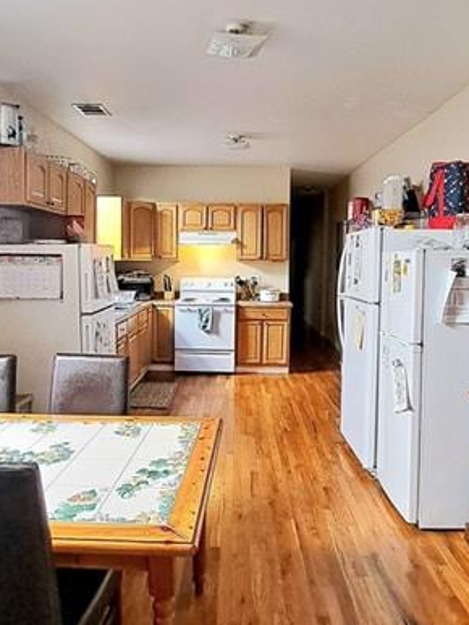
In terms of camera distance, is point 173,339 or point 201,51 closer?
point 201,51

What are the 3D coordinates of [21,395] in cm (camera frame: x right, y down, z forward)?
(-135, 52, 309)

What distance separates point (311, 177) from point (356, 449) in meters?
4.58

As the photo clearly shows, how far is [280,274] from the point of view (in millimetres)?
6473

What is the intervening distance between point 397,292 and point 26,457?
2045 mm

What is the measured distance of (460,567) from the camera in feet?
7.59

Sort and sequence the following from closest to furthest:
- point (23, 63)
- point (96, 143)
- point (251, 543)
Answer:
point (251, 543) → point (23, 63) → point (96, 143)

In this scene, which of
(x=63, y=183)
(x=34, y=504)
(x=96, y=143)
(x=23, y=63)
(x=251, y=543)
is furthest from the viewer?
(x=96, y=143)

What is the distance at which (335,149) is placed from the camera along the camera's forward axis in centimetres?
519

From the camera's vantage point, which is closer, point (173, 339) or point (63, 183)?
point (63, 183)

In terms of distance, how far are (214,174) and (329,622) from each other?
5.40 m

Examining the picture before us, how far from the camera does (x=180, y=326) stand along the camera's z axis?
585 cm

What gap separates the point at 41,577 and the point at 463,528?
2273 mm

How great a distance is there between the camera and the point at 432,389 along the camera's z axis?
2556mm

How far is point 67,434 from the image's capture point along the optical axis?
1892 mm

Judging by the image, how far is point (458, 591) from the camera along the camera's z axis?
2.15 metres

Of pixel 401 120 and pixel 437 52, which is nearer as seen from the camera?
pixel 437 52

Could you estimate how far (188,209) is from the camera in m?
6.07

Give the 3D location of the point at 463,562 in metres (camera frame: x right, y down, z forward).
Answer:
(1.07, 1.16, 2.35)

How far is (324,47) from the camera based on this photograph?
261cm

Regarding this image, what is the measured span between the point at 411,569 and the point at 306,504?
691mm

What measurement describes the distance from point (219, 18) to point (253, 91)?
1051 mm

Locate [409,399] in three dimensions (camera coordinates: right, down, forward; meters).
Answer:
(0.92, 0.45, 2.60)
